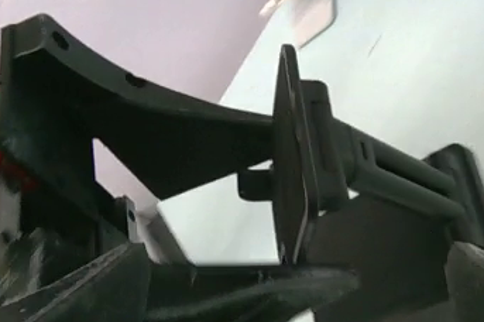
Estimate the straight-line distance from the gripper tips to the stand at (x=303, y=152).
About 4.3cm
